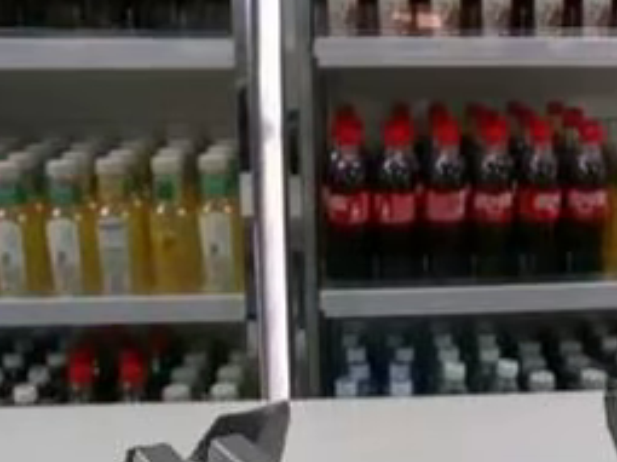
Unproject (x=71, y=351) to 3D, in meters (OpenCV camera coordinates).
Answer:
(-0.372, 0.194, 1.353)

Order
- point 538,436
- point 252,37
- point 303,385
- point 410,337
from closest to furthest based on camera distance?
point 538,436 → point 252,37 → point 303,385 → point 410,337

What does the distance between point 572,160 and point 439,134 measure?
20.0cm

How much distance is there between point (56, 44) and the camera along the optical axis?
1.15 metres

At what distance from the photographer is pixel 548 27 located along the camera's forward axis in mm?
1133

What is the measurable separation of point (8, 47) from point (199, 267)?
15.41 inches

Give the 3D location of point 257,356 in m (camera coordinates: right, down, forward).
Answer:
(-0.064, 0.170, 1.103)

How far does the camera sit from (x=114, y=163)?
1.20 metres

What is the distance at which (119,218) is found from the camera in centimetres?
119.5

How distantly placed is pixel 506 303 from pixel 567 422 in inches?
22.57

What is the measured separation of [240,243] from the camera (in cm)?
119.3

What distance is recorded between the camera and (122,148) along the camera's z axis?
1.28m

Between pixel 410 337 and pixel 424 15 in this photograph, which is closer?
pixel 424 15

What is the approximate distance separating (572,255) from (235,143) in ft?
1.77

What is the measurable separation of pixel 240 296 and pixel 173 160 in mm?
216

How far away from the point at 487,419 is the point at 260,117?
56.1 centimetres

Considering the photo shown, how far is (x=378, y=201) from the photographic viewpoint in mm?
1167

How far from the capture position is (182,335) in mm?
1418

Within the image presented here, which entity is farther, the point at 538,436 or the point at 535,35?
the point at 535,35

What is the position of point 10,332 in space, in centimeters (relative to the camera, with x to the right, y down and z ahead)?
(-51.3, 17.9, 149.9)

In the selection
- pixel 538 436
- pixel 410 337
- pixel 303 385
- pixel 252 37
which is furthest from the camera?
pixel 410 337

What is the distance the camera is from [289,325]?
3.535 ft
